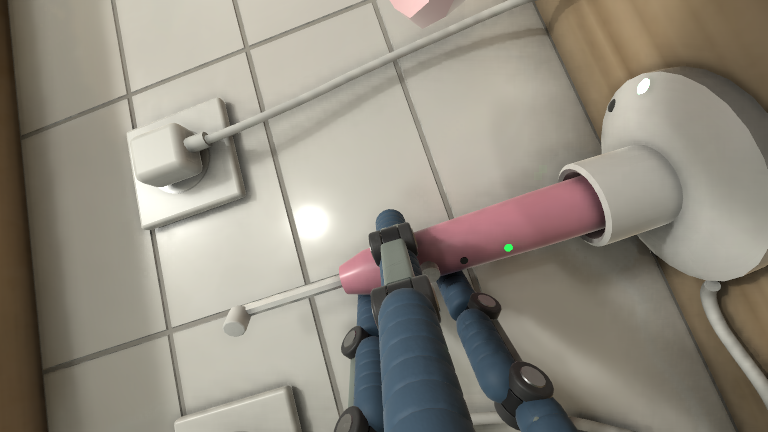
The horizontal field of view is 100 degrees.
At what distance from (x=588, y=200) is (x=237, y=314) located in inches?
7.29

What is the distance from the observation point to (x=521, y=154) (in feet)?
0.729

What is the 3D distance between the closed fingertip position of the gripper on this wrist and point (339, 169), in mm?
103

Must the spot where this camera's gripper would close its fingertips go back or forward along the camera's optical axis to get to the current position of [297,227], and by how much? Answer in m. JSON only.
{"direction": "forward", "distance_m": 0.063}

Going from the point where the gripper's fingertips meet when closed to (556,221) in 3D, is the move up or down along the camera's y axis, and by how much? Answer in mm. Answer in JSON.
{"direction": "up", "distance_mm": 29}

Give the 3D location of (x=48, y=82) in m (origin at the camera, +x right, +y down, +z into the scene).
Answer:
(-0.300, -0.119, 0.290)

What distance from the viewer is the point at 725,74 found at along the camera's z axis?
12.9cm

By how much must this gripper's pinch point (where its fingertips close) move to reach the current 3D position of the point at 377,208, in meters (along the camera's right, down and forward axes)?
(-0.016, -0.037, 0.057)

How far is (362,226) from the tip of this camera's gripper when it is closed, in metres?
0.067

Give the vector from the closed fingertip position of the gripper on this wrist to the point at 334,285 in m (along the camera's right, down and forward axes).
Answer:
(-0.038, 0.006, 0.001)

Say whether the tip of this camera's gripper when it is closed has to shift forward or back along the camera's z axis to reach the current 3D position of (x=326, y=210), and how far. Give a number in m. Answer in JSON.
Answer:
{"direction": "forward", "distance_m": 0.062}

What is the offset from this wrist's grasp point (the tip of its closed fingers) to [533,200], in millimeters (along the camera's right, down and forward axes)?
(61, -39, -15)

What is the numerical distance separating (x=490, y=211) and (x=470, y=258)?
26 mm

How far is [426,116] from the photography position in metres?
0.236

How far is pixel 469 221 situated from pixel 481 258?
0.019 m

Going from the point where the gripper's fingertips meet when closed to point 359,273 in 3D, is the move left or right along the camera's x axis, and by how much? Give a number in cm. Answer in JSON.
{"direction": "left", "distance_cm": 2.4}

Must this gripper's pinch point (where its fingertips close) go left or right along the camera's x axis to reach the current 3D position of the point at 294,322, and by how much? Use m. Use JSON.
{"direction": "left", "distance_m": 0.074}

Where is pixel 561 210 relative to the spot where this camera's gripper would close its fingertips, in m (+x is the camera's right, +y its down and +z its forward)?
(0.072, -0.034, -0.020)

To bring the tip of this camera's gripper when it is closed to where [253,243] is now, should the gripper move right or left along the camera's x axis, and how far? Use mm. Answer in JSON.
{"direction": "left", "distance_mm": 108}

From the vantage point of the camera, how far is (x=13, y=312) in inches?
9.60
